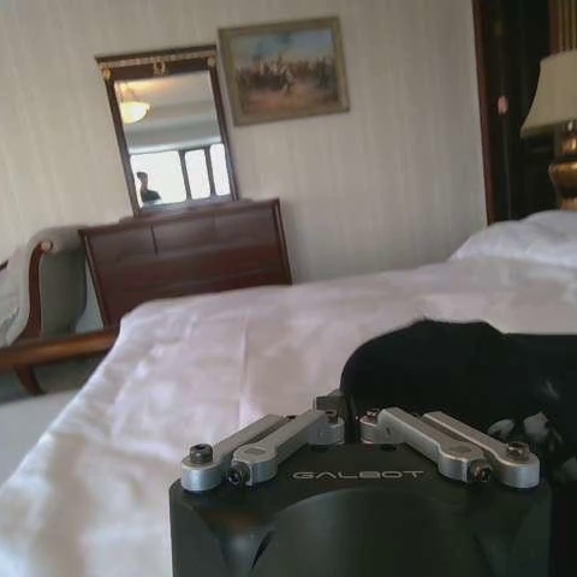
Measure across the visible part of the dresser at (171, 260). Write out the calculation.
Physical size: about 112.7 cm
Edge pixels: (93, 277), (284, 236)
Apparent size = sqrt((284 - 93)^2 + (277 - 236)^2) = 195 px
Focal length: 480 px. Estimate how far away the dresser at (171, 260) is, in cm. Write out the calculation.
Depth = focal length * physical size / apparent size = 480 * 112.7 / 195 = 277.4 cm
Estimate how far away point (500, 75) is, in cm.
317.7
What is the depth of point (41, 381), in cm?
269.3
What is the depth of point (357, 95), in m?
3.225
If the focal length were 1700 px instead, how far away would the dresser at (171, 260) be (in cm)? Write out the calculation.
Depth = focal length * physical size / apparent size = 1700 * 112.7 / 195 = 982.5 cm
